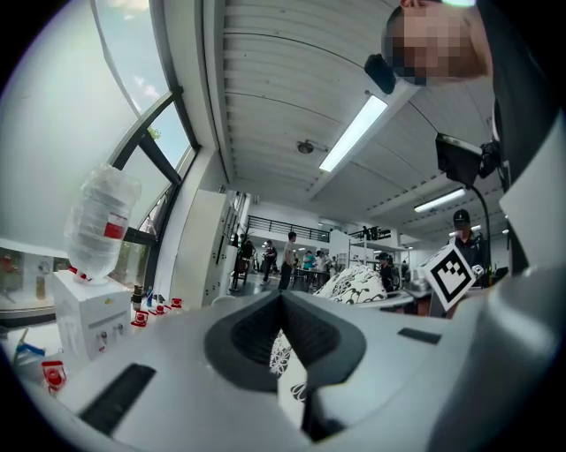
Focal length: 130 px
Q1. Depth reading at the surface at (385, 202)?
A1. ~9 ft

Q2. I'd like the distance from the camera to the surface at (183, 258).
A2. ~4 ft

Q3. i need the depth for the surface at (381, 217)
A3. ~11 ft

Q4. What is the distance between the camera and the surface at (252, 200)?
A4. ~14 ft

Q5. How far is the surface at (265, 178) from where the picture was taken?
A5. ~9 ft

